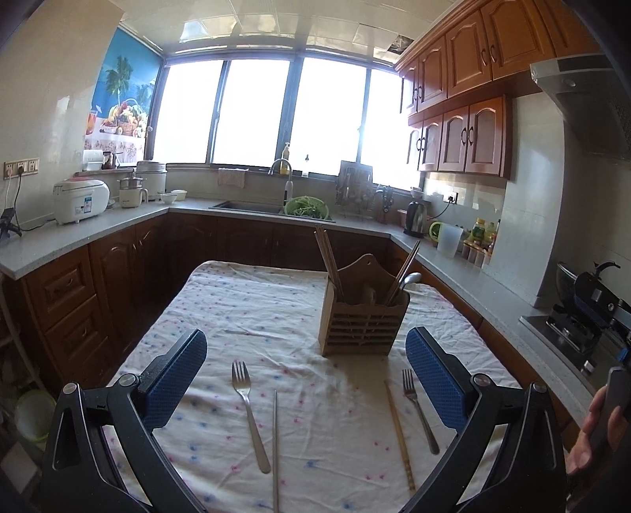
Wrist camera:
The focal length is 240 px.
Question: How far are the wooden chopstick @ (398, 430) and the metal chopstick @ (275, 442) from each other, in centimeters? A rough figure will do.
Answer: About 18 centimeters

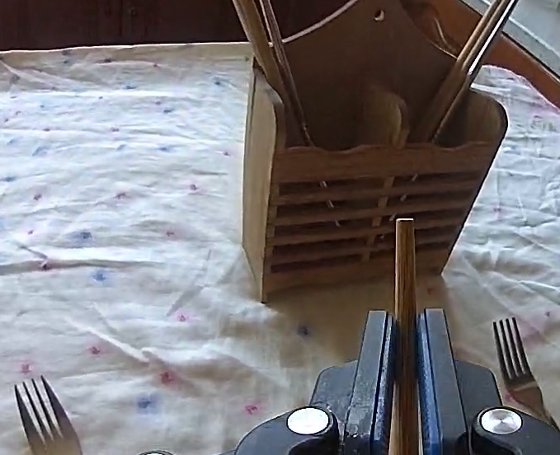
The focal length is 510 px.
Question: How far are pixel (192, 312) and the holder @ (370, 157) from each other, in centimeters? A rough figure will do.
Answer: About 15 centimeters

